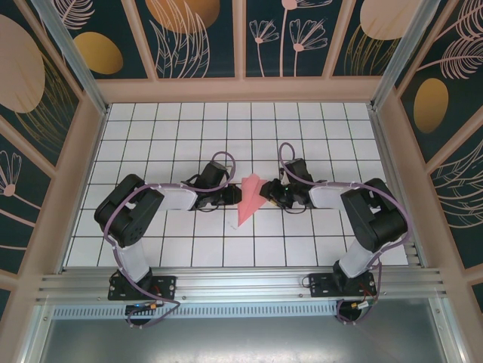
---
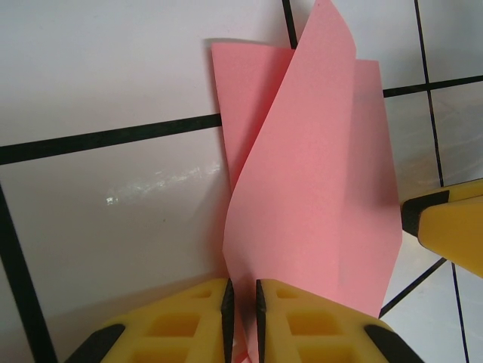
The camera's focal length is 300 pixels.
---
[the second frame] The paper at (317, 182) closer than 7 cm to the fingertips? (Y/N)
Y
